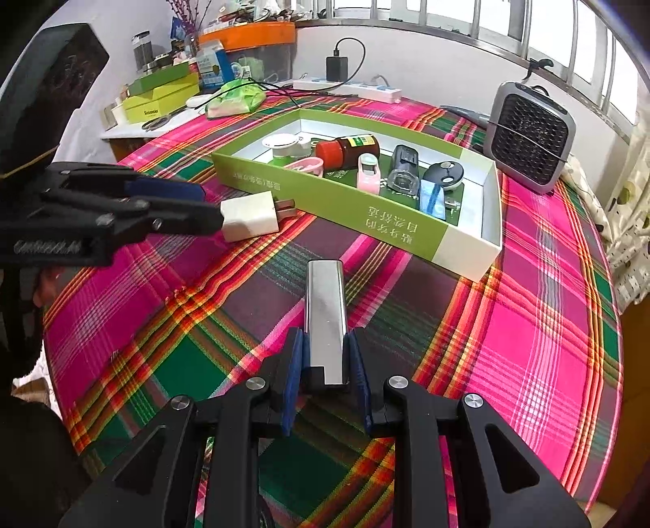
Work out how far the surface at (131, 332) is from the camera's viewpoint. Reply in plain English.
The estimated depth of the surface at (131, 332) from the camera is 5.0 in.
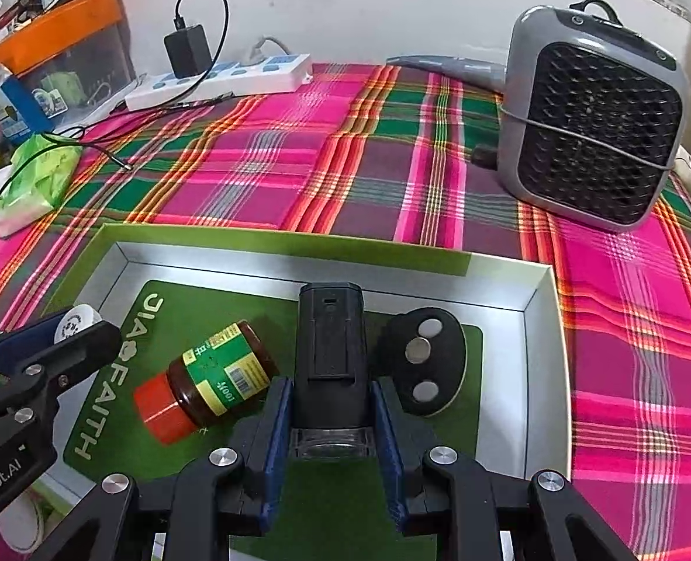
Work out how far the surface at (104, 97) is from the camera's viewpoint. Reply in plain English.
The estimated depth of the surface at (104, 97) from the camera is 18.8 in.
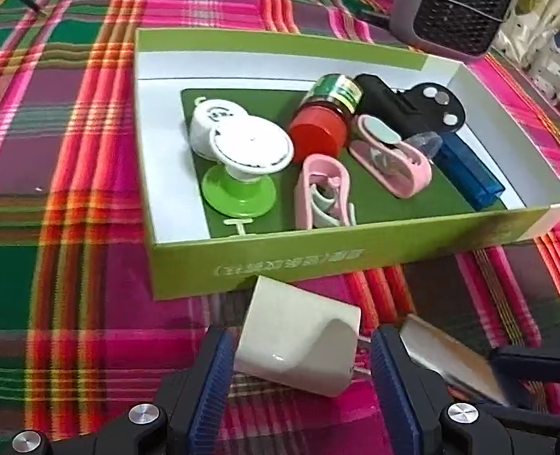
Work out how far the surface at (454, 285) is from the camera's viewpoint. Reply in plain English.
The estimated depth of the surface at (454, 285) from the camera is 7.3 in.
